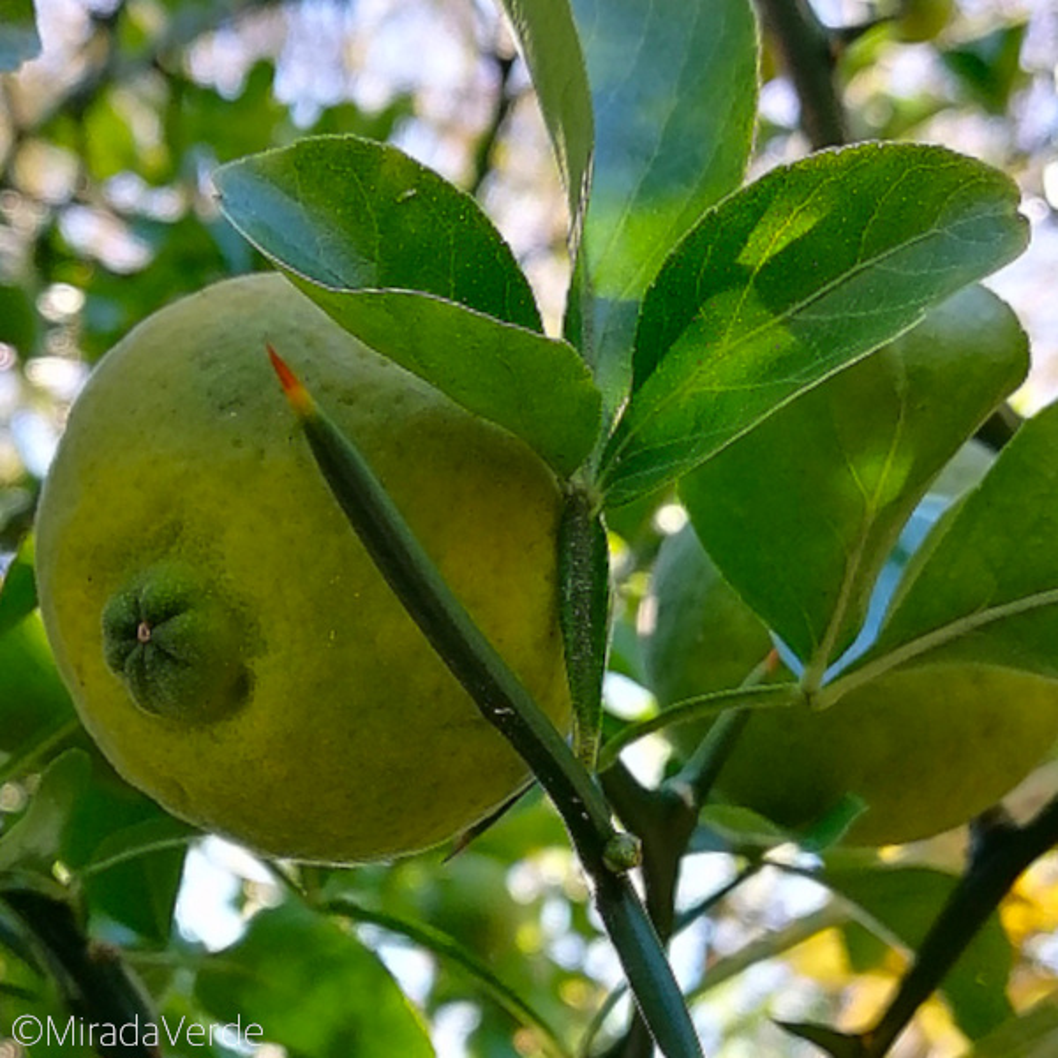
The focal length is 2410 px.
Check whether the width of the green citrus fruit at (286, 582) is under 3 cm. Answer yes or no.

No.

I'm about to grab the green leaf at (797, 291). How wide is it in cm? Number only.

1.4

how long is the green leaf at (797, 291)
Give it in cm. Number only.

3.4

